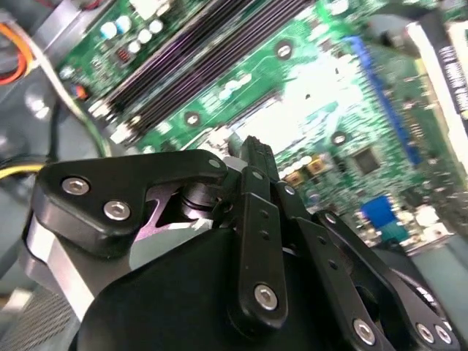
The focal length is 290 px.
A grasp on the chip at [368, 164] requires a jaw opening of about 1.4 centimeters.
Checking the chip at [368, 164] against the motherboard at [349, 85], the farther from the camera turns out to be the chip.
